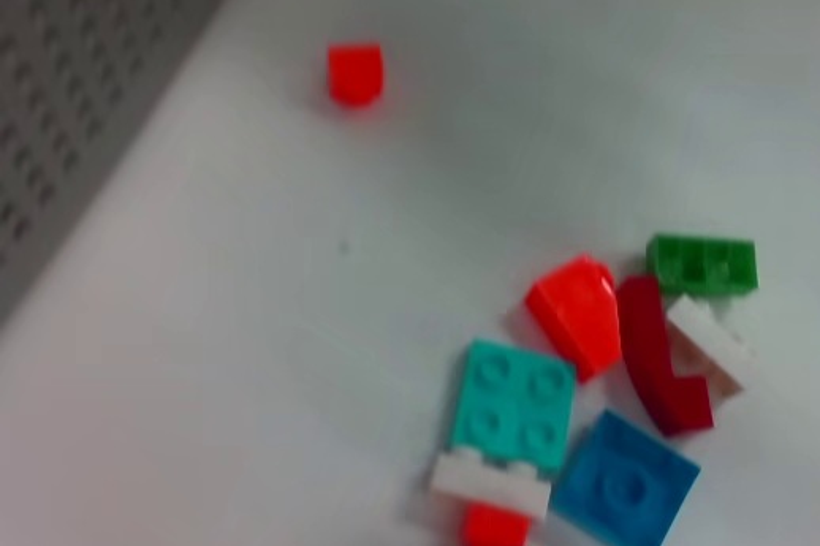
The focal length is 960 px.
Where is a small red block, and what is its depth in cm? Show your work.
Location: (353, 65)
Opposite edges: (355, 45), (358, 107)
Size in pixels = √((358 - 355)² + (107 - 45)²) = 62 px
True size ≈ 1.8 cm
Distance from the camera = focal length · true size / size in pixels = 960 · 1.8 / 62 = 27.9 cm
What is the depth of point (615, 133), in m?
0.309
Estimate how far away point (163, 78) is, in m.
0.269
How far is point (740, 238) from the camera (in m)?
0.304
